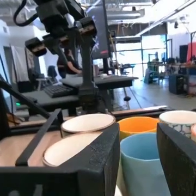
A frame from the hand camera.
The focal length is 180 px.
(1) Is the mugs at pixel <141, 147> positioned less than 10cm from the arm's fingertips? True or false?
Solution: False.
